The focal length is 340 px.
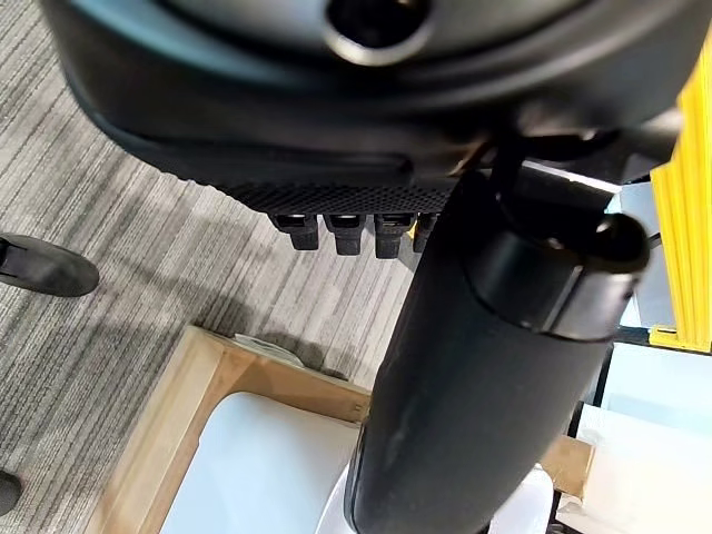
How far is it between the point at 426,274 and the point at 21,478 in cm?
67.4

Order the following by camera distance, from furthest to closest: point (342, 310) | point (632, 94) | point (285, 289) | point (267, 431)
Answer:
point (342, 310) → point (285, 289) → point (267, 431) → point (632, 94)

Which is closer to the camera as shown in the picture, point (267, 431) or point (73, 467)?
point (267, 431)

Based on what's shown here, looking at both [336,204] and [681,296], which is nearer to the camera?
[336,204]

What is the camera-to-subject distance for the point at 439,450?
8.0cm

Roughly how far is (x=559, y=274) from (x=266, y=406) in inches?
15.91

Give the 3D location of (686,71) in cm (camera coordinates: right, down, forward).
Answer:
(4.2, -2.8, 4.3)

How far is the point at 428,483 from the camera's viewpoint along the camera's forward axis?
8.7 centimetres

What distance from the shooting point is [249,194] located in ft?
0.297

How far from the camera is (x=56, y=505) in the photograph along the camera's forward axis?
0.479 meters

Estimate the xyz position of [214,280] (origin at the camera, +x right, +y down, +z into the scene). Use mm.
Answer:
(-276, -7, 594)

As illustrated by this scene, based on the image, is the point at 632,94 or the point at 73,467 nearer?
the point at 632,94

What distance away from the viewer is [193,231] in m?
0.564

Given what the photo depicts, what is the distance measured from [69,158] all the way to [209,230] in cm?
20.0

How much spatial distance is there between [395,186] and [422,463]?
67 mm

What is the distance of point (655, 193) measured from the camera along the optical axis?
374 mm

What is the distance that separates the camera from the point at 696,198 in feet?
1.165

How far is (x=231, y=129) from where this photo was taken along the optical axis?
5.3 centimetres

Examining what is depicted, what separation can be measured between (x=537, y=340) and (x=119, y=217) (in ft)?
1.993

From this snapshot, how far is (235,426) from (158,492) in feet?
0.478

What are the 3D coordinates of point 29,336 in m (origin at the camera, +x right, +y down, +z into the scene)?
(-0.460, 0.068, 0.450)

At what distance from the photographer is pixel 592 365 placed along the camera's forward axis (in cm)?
6.7

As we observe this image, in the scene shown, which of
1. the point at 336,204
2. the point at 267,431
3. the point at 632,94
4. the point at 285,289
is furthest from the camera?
the point at 285,289
